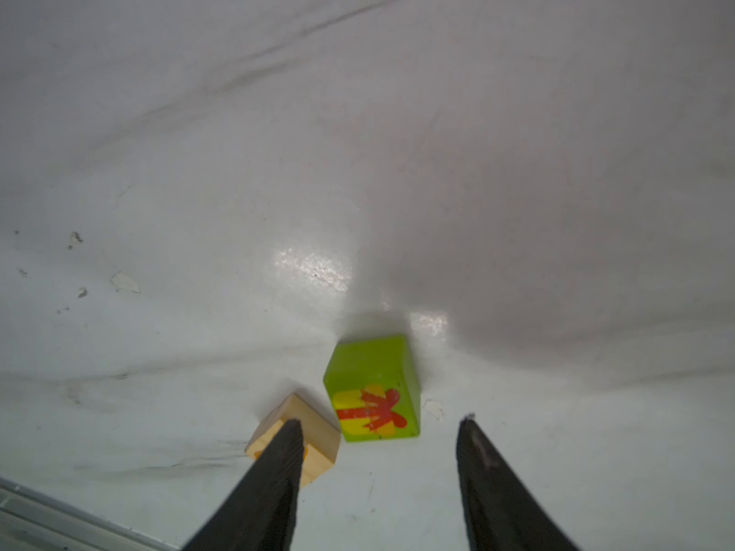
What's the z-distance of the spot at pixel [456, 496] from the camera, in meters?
0.147m
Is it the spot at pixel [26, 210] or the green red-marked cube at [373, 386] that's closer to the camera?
the green red-marked cube at [373, 386]
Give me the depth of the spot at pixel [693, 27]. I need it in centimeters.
7.0cm
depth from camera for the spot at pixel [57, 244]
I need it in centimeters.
13.2cm
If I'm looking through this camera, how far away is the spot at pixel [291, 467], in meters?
0.086m
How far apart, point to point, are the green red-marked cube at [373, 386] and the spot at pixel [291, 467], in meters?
0.033m
